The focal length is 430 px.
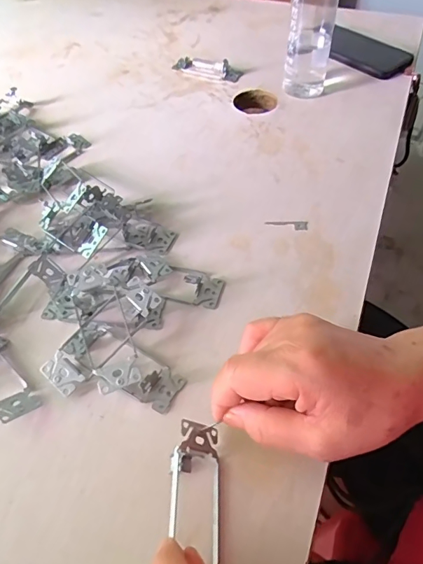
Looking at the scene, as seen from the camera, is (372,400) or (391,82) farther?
(391,82)

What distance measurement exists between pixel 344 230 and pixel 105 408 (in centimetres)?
28.3

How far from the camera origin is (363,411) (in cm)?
24.4

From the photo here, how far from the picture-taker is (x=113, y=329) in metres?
0.366

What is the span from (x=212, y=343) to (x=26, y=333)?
6.33 inches

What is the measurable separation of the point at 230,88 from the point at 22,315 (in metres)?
0.417

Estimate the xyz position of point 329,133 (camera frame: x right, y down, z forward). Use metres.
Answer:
(0.144, -0.181, 0.519)

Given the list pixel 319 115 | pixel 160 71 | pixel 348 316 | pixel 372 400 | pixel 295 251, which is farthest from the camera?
pixel 160 71

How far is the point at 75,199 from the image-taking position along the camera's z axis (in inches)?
16.65

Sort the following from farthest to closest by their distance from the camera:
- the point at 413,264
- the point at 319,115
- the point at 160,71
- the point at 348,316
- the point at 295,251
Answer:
the point at 413,264 > the point at 160,71 > the point at 319,115 > the point at 295,251 > the point at 348,316

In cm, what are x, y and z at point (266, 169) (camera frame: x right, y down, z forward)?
(6.3, -12.9, 48.8)

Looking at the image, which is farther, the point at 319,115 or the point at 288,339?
the point at 319,115

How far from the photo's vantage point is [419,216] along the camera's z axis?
1.374 meters

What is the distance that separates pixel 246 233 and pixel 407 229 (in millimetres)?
1092

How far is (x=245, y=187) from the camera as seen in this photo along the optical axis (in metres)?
0.473

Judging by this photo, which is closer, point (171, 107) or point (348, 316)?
point (348, 316)

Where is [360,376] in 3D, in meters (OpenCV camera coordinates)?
(0.085, 0.054, 0.245)

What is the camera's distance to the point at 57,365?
0.335 m

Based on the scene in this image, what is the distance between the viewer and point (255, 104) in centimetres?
60.7

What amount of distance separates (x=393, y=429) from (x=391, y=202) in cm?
129.6

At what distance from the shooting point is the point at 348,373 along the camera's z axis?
0.796 feet

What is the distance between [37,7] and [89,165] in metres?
0.496

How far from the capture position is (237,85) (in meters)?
0.597
